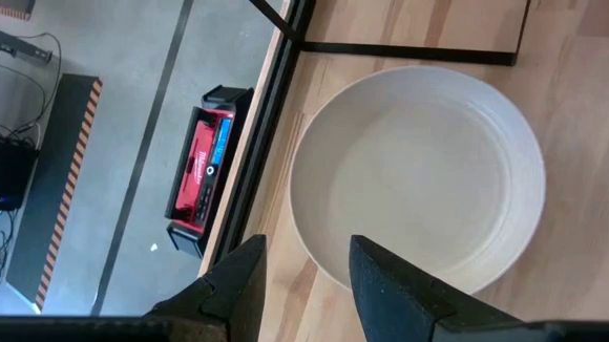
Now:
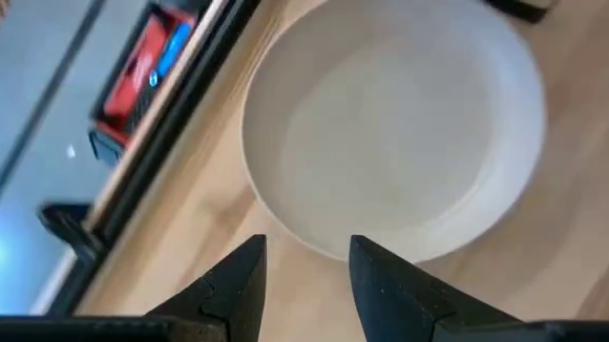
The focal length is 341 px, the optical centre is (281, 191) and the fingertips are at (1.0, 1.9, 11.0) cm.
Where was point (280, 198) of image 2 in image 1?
[332, 257]
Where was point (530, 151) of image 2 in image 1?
[537, 183]
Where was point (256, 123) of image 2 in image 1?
[303, 196]
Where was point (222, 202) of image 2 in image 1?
[291, 275]
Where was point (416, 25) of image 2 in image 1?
[415, 95]
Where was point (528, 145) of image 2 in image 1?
[534, 177]
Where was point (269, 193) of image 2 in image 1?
[321, 253]
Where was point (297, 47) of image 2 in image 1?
[325, 130]
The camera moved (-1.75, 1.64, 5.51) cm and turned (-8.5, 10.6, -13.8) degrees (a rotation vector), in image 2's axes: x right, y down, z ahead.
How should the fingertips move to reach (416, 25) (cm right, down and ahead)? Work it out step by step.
Match in image 1: (415, 95)
Lens distortion: small
Without the rotation = (415, 95) rotated by (8.5, -10.6, 13.8) degrees = (376, 73)
Parallax in y = 73 − 25 = 48 px
Pixels from centre = 73 − 191 = -118 px
Depth = (focal length × move down − pixels from centre × move ahead) ÷ parallax = (341 × 1.64 − (-118) × 5.51) ÷ 48 = (559.24 − (-650.18)) ÷ 48 = 1209.42 ÷ 48 = 25.2 cm
Right of the camera ≈ 10.1 cm
Down from the camera ≈ -12.4 cm
Offset = (right, down, depth) − fingertips = (10.1, -12.4, 25.2) − (1.0, 1.9, 11.0) = (9.1, -14.3, 14.2) cm
Between the fingers? no
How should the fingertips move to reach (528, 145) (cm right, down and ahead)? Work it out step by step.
Match in image 1: (534, 177)
Lens distortion: small
Without the rotation = (534, 177) rotated by (8.5, -10.6, 13.8) degrees = (451, 178)
Parallax in x = 451 − 528 = -77 px
Pixels from centre = 451 − 281 = 170 px
Depth = (focal length × move right − pixels from centre × move ahead) ÷ parallax = (341 × (-1.75) − 170 × 5.51) ÷ (-77) = (-596.75 − 936.7) ÷ (-77) = -1533.45 ÷ (-77) = 19.9 cm
Right of the camera ≈ 14.6 cm
Down from the camera ≈ -2.8 cm
Offset = (right, down, depth) − fingertips = (14.6, -2.8, 19.9) − (1.0, 1.9, 11.0) = (13.6, -4.7, 8.9) cm
Between the fingers? no
